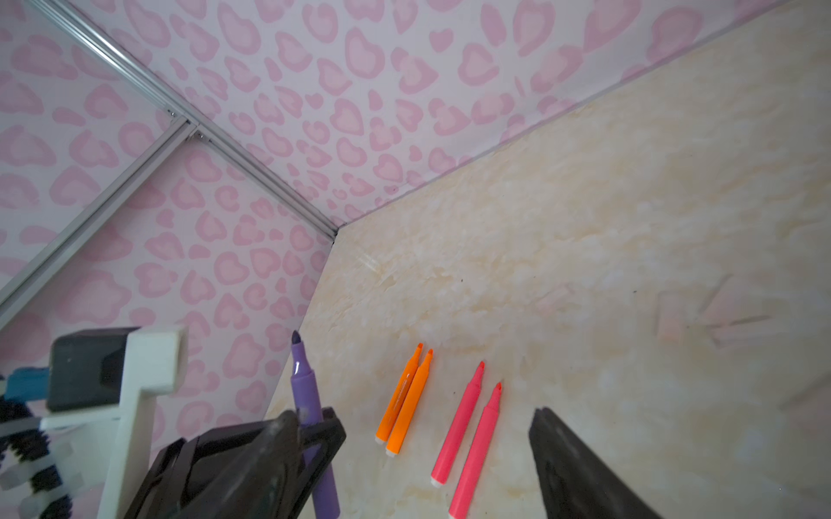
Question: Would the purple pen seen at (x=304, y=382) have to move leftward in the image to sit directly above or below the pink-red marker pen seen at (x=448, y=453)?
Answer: No

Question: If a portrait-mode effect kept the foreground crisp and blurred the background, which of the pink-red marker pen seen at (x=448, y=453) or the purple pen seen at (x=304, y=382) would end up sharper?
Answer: The purple pen

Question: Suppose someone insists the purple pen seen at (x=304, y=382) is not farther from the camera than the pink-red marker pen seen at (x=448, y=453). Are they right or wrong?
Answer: Right

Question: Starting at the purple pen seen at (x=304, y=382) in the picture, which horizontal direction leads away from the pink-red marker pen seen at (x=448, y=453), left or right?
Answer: Left

